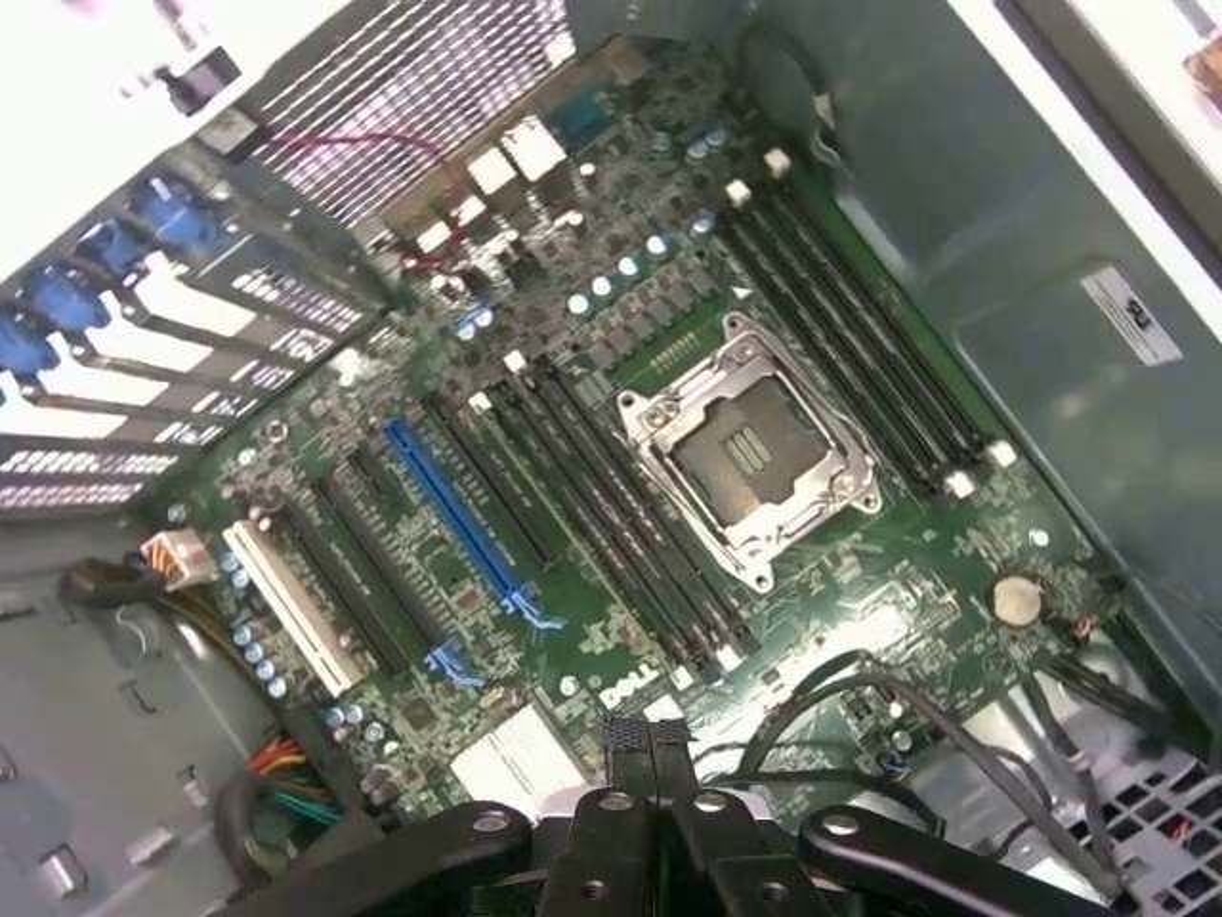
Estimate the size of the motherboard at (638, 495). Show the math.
Physical size ~ 31.0 cm
Edge pixels: (316, 724), (907, 306)
Size in pixels = sqrt((907 - 316)**2 + (724 - 306)**2) = 724 px
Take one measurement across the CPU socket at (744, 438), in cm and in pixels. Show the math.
Physical size ~ 8.3 cm
Edge pixels: (692, 369), (812, 530)
Size in pixels = sqrt((812 - 692)**2 + (530 - 369)**2) = 201 px
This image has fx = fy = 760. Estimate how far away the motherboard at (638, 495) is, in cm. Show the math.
Distance = focal length * physical size / size in pixels = 760 * 31.0 / 724 = 32.5 cm
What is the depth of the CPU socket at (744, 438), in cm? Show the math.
Distance = focal length * physical size / size in pixels = 760 * 8.3 / 201 = 31.4 cm
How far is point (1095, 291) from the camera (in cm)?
20.7
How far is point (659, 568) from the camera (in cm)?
31.4
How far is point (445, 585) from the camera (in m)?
0.33
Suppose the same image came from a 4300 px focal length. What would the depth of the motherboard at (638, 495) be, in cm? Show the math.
Distance = focal length * physical size / size in pixels = 4300 * 31.0 / 724 = 184.1 cm
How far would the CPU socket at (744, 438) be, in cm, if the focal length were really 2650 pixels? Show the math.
Distance = focal length * physical size / size in pixels = 2650 * 8.3 / 201 = 109.4 cm
